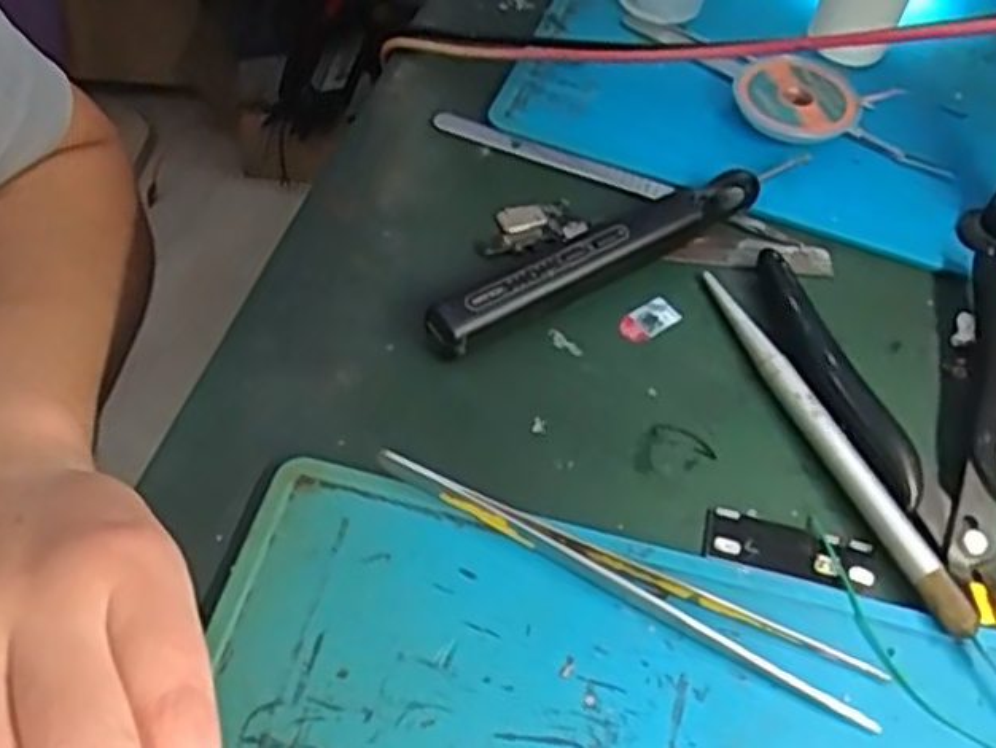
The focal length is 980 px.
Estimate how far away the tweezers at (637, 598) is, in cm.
24.1
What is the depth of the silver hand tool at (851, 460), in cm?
27.6
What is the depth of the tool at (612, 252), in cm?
30.7
